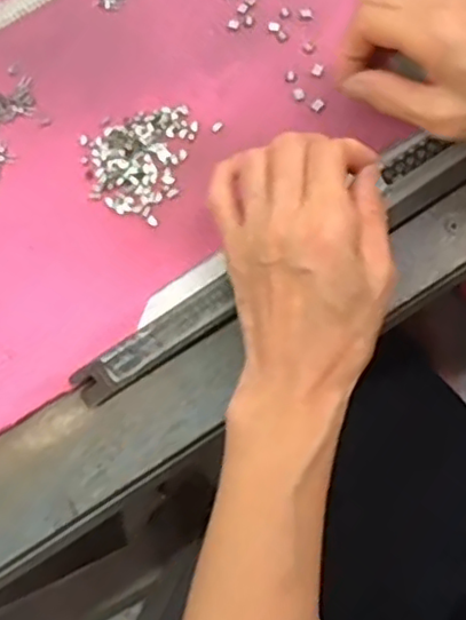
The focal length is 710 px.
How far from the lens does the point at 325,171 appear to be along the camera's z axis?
326 millimetres

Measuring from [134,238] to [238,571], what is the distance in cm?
18.2

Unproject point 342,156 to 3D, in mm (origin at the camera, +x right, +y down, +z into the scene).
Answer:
(53, -74, 332)

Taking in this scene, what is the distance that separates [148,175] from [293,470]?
0.19m

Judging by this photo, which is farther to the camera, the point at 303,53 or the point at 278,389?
the point at 303,53

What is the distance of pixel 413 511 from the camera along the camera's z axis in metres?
0.55

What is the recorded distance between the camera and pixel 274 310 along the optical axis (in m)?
0.33

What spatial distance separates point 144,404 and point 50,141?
6.44 inches

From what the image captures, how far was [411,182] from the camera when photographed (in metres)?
0.39

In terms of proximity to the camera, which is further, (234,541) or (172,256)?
(172,256)

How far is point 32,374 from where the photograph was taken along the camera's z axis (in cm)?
40.4

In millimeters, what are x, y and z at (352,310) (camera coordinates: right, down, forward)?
(53, 0, 317)

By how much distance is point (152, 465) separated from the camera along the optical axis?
39.6 centimetres

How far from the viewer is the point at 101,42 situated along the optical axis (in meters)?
0.43

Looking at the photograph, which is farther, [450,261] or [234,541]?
[450,261]

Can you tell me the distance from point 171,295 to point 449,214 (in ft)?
0.54

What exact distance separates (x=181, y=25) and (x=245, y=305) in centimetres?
19.7

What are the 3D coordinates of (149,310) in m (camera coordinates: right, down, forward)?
(-0.044, -0.001, 0.396)

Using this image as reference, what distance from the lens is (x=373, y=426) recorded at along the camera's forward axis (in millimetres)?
569

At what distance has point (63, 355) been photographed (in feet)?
1.32

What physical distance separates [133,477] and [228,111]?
209mm
